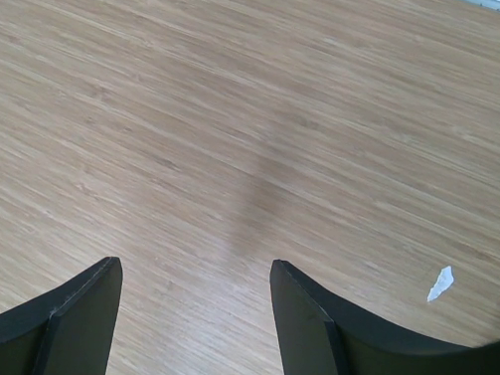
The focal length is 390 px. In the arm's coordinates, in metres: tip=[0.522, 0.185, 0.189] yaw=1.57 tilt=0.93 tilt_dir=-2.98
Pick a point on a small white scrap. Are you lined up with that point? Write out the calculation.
Small white scrap: pixel (444, 281)
Spot straight below the gripper: (242, 252)
Error right in the picture ≈ 0.147 m
Error up in the picture ≈ -0.020 m
Picture right, in the arm's axes = (cos(yaw), sin(yaw)) = (cos(1.57), sin(1.57)) = (0.001, 1.000)
Picture up, in the arm's axes = (-sin(yaw), cos(yaw)) = (-1.000, 0.001)
Move = error right × picture right + error up × picture up = 0.147 × (0.001, 1.000) + (-0.020) × (-1.000, 0.001) = (0.020, 0.147) m
Target = tip + move = (0.522, 0.185) + (0.020, 0.147) = (0.542, 0.332) m
Distance to move = √(0.020² + 0.147²) = 0.148 m
Lined up (within 0.02 m)? 0.148 ≥ 0.02, so no
